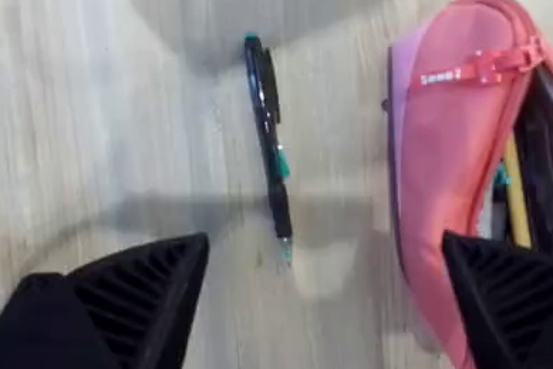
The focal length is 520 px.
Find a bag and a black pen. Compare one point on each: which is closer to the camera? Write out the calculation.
Bag: at (481, 90), depth ≈ 27.5 cm
Black pen: at (260, 69), depth ≈ 32.6 cm
Comparison: 27.5 < 32.6
Closer to the camera: bag
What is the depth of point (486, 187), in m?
0.287
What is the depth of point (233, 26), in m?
0.330
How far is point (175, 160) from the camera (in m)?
0.329
